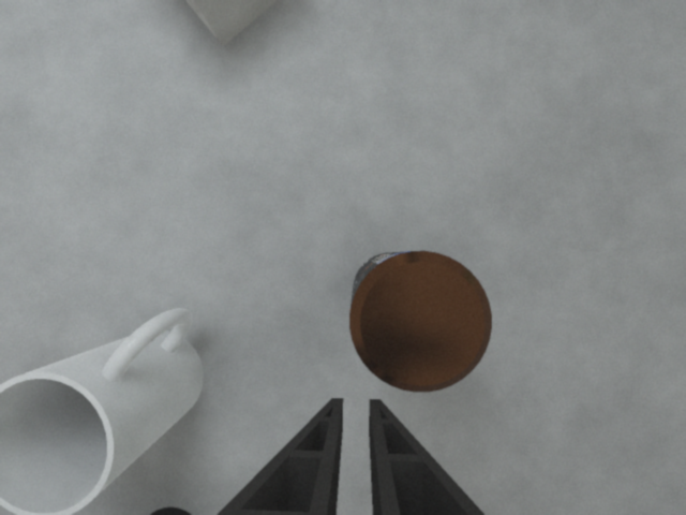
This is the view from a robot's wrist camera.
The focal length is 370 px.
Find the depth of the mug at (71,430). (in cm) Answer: about 22.5cm
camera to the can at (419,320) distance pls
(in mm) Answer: about 133mm
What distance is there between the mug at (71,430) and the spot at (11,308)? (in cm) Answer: about 12.0cm
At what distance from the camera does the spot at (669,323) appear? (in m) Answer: about 0.260m
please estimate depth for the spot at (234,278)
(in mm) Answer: about 271mm
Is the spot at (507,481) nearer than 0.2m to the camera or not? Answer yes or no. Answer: no
